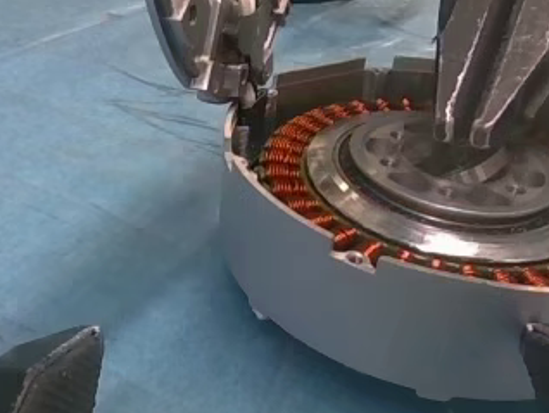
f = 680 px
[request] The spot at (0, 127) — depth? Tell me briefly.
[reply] Roughly 7.5 inches.
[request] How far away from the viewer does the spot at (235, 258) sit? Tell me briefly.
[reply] Approximately 5.2 inches.
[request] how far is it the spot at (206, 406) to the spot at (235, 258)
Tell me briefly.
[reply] 1.2 inches or so.
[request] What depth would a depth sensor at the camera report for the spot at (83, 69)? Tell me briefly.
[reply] 8.9 inches from the camera.
